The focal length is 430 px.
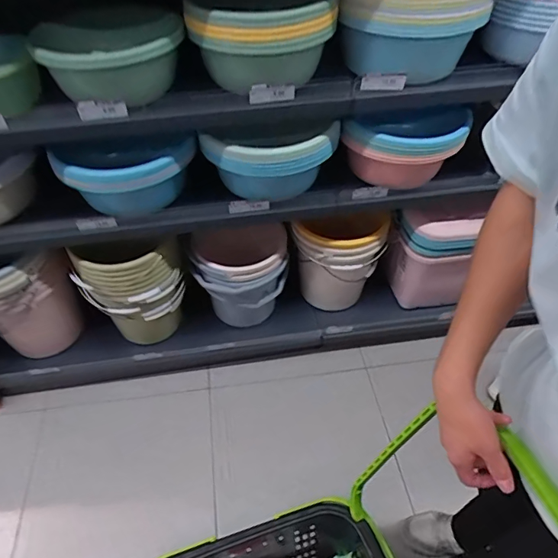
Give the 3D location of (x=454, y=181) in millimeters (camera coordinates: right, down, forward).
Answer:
(516, -288, 1301)

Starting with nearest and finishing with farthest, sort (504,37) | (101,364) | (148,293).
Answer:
(504,37), (148,293), (101,364)

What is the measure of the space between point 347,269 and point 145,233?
694 millimetres

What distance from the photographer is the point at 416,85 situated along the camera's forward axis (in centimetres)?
105.4

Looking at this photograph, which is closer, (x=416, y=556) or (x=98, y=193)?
(x=98, y=193)

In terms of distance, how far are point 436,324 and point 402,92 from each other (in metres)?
0.974

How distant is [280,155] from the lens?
3.537ft

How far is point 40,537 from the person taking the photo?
4.045ft

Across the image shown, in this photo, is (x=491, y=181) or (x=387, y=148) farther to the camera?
(x=491, y=181)

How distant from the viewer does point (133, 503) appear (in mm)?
1387

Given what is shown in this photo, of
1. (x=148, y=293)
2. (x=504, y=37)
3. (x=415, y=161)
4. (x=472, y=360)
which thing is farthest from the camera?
(x=148, y=293)

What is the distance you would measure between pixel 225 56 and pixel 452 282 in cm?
109.1

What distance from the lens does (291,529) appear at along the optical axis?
925 millimetres

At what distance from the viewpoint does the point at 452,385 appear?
0.523 meters

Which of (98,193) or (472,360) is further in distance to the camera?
(98,193)

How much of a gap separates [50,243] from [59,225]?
0.062 meters

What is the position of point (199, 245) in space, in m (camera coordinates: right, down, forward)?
(-0.257, -0.108, 1.376)

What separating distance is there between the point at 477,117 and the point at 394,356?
2.952 feet

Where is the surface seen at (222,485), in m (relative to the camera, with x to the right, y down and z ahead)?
(-0.190, 0.689, 1.418)

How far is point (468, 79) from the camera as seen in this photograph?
1114mm

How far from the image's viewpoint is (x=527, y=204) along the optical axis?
477mm

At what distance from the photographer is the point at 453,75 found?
1.097 m

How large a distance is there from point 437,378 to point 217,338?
1189mm
